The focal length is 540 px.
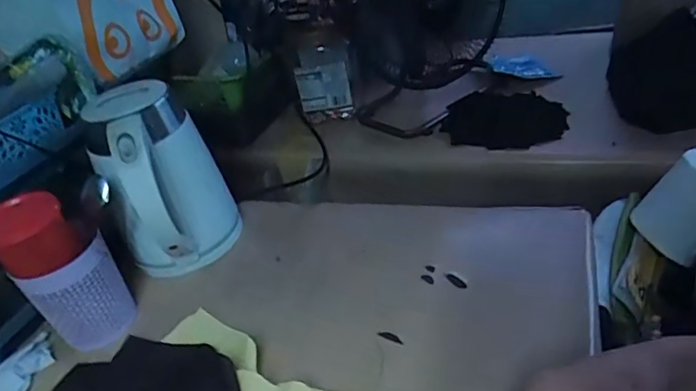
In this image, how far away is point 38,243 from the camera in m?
0.532

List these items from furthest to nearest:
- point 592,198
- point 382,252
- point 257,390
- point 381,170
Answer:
point 381,170
point 592,198
point 382,252
point 257,390

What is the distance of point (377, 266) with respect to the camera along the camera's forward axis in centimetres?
62.1

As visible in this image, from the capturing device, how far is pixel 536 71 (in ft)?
3.371

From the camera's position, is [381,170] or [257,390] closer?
[257,390]

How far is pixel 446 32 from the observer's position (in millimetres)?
971

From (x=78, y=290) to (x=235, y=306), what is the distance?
165 millimetres

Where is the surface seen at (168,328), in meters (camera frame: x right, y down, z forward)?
(-0.211, 0.156, 0.636)

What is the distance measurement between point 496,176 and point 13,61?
667 millimetres

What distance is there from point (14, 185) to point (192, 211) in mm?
206

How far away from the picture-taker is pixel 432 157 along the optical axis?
838mm

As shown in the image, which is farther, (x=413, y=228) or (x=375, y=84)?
(x=375, y=84)

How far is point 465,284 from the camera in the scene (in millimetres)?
582

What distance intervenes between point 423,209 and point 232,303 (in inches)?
10.28

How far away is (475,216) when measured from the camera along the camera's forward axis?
65.9 cm

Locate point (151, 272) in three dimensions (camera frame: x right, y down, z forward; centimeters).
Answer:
(-24.7, 9.6, 68.1)

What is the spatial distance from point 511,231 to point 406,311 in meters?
0.149

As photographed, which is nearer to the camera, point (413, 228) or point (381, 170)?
point (413, 228)

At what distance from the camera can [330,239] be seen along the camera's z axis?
68.6 centimetres

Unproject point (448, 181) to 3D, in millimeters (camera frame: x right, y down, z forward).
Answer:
(154, -22, 832)

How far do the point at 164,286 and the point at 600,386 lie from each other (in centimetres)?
49.9

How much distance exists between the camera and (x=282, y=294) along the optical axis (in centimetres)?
62.2

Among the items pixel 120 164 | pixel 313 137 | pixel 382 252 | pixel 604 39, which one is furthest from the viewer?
pixel 604 39
